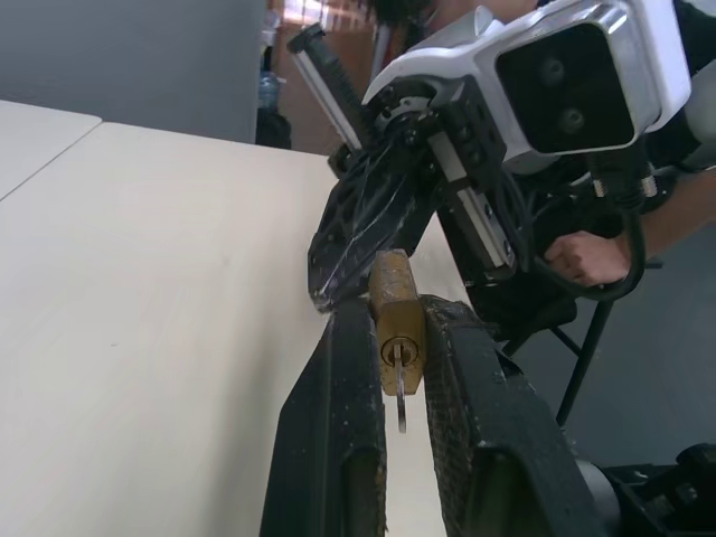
Operator: Pick the nearer of point 507,60 and the small boxy brass padlock at 398,319.
Robot: The small boxy brass padlock at 398,319
Operator: Is point 200,321 farther from the camera than point 644,100?
Robot: Yes
Operator: What is the distance between the camera and point 543,36?
Robot: About 0.131 m
Operator: What's the range from the camera to point 672,26?
Robot: About 0.132 m
Operator: What's the camera's distance to point 177,324?
Robot: About 0.272 m
Operator: Has point 363,389 got more than 0.03 m of space between it and the camera?
Robot: Yes
